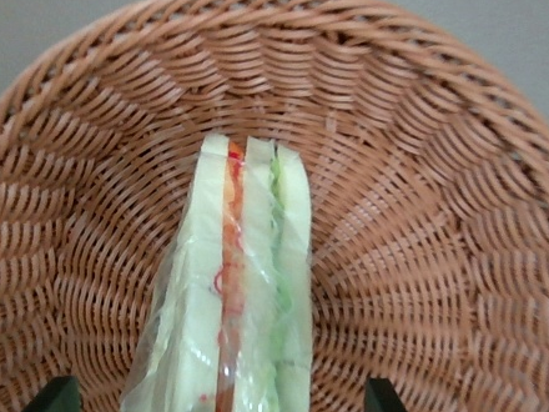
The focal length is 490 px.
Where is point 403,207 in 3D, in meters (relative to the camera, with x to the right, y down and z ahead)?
(0.063, 0.001, 0.240)

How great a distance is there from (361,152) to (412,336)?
0.10 meters

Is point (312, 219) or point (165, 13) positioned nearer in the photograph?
point (165, 13)

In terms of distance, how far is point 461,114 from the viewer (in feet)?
0.66

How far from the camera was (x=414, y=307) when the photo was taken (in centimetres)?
24.4

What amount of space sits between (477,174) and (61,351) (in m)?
0.23

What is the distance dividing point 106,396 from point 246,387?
147 millimetres

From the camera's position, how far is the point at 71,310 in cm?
25.0

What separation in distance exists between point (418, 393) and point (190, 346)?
15.2cm

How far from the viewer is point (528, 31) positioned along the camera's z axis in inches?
9.41

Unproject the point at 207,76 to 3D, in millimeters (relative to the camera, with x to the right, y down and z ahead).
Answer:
(-31, -59, 223)

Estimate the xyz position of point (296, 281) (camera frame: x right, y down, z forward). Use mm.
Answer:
(8, 28, 178)

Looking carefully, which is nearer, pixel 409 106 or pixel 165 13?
pixel 165 13

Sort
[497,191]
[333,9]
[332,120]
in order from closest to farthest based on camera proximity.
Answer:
1. [333,9]
2. [497,191]
3. [332,120]

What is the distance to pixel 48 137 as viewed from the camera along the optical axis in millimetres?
215

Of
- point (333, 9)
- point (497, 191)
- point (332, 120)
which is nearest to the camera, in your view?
point (333, 9)

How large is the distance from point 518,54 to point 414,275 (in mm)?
118

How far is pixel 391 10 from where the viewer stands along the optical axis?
188mm

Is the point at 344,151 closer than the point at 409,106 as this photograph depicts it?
No

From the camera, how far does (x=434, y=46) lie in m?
0.19

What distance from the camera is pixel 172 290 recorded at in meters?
0.18

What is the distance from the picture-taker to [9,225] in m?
0.23

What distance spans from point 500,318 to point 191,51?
0.19 m
